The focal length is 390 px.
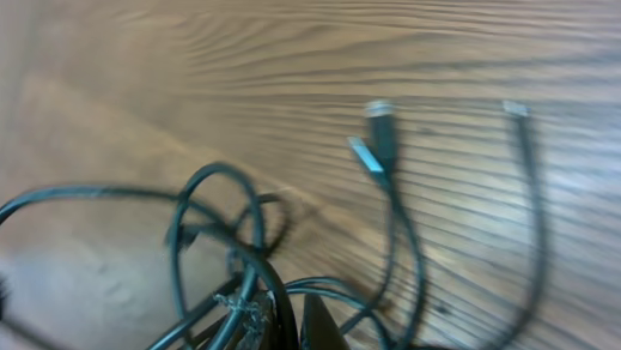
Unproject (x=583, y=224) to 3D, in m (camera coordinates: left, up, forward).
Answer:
(-0.123, -0.022, 0.178)

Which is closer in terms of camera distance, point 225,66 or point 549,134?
point 549,134

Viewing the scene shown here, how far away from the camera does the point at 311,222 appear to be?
0.869ft

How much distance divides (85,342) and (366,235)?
1.183 ft

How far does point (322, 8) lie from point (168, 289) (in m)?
0.27

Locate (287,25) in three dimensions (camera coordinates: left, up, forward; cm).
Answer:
(1.8, 11.9, 30.6)

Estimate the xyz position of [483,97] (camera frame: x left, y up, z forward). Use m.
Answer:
(-0.093, 0.042, 0.211)

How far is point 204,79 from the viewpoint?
14.13 inches

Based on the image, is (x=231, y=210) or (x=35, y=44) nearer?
(x=231, y=210)

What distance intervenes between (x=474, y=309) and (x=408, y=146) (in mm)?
94

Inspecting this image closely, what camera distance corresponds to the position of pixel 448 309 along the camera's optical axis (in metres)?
0.21

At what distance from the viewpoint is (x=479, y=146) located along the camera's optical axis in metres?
0.21

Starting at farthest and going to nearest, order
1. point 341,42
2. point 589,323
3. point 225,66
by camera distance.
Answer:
point 225,66 → point 341,42 → point 589,323

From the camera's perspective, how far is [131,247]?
1.277 feet

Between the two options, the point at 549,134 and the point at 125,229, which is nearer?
the point at 549,134

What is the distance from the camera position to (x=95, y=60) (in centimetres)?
51.0

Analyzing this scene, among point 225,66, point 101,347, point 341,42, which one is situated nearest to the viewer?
point 341,42

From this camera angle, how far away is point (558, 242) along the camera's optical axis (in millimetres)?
183

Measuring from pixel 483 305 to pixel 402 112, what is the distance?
0.12m

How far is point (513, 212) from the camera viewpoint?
0.20 meters

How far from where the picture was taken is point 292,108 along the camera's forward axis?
0.29 m

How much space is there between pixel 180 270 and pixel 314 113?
7.23 inches

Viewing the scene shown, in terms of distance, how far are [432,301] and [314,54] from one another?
184 mm
